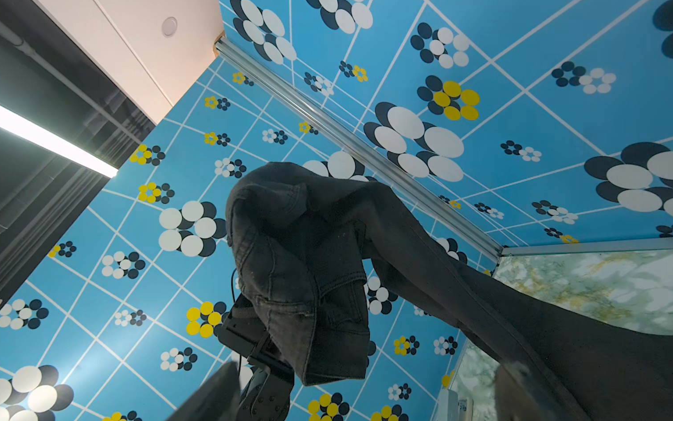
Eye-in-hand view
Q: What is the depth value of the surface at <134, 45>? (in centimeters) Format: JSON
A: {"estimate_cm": 201.8}
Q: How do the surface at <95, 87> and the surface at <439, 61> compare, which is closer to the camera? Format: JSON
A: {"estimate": "surface at <439, 61>"}
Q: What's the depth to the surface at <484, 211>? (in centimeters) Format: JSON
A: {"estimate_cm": 74.7}
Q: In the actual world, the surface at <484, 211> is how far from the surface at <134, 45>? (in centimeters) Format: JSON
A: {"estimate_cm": 231.4}
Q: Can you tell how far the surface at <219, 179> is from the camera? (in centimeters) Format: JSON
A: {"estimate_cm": 77.4}
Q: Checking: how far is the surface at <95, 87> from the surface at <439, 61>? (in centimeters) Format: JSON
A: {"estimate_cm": 269.2}
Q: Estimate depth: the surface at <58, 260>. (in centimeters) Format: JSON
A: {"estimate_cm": 70.1}
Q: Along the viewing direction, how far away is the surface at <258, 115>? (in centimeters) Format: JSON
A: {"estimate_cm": 81.1}
